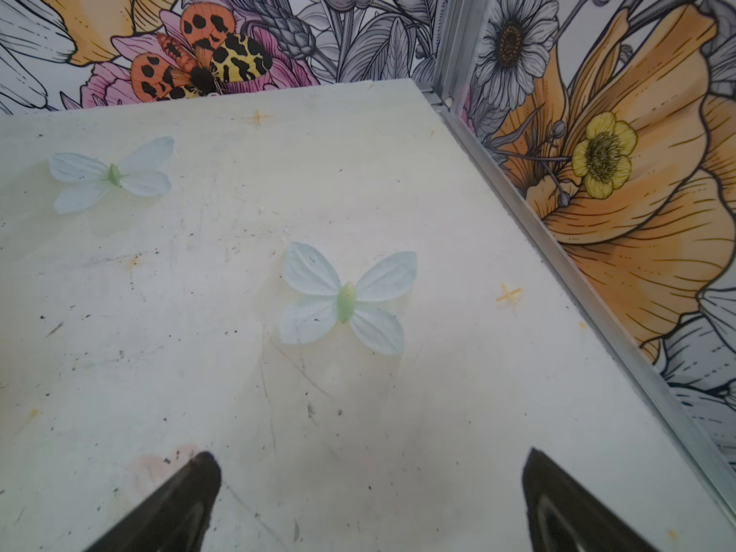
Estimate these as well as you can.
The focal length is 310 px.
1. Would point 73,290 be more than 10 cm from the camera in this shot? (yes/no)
yes
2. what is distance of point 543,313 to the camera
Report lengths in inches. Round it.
9 in
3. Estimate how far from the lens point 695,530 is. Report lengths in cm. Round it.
16 cm
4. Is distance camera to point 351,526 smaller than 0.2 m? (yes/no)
yes
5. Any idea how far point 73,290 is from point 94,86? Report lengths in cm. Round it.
25 cm
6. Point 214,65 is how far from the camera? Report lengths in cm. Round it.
36 cm
